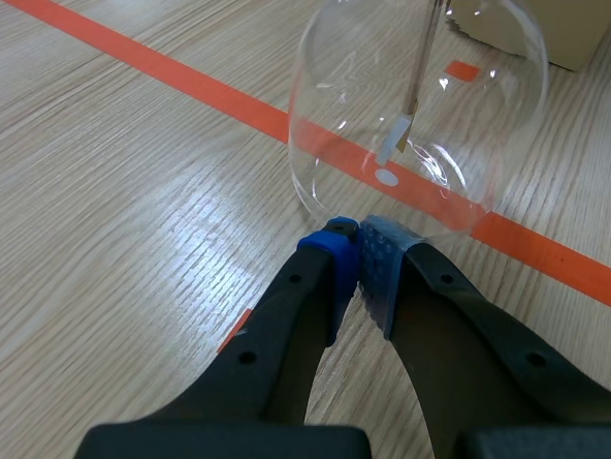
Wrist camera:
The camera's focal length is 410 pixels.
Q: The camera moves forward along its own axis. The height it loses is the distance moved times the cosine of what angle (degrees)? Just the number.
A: 34
